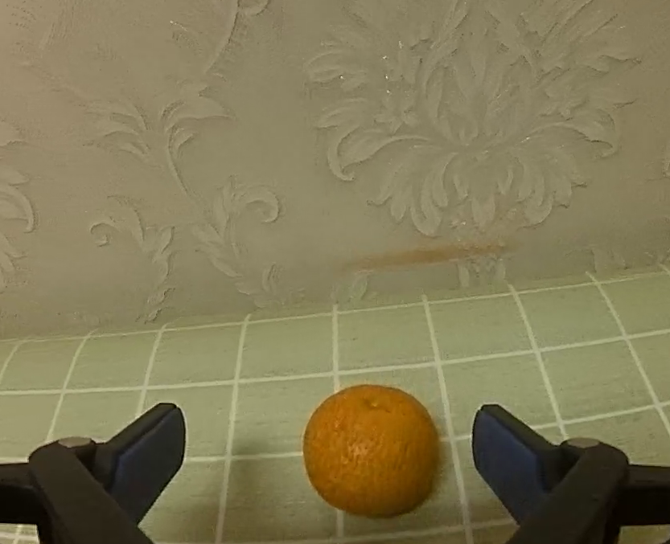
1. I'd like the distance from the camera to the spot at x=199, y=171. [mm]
242 millimetres
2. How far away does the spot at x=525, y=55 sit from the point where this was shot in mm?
216 millimetres
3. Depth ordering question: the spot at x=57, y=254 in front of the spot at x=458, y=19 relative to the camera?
no
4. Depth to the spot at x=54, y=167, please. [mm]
238 millimetres
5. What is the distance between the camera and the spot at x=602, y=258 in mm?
264 millimetres
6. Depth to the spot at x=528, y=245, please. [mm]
262 millimetres
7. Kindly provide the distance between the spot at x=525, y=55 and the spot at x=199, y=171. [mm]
140 millimetres
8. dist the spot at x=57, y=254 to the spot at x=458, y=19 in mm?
204 millimetres
